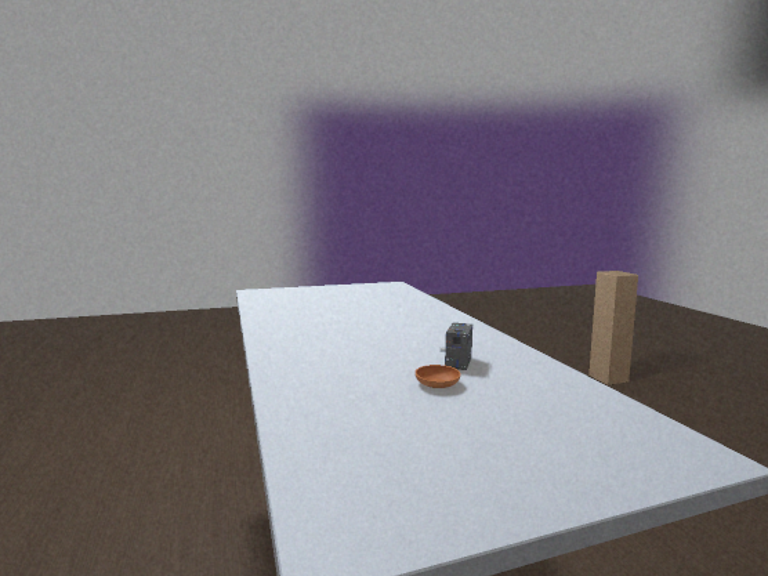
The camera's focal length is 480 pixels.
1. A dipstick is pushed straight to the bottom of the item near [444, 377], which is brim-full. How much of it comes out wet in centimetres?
2.1
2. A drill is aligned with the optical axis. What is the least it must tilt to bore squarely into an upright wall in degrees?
11
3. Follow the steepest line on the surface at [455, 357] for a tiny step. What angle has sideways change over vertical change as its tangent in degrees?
0
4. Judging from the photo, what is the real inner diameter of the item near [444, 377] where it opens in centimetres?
8.1
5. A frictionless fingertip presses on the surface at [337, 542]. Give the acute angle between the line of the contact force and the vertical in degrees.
0
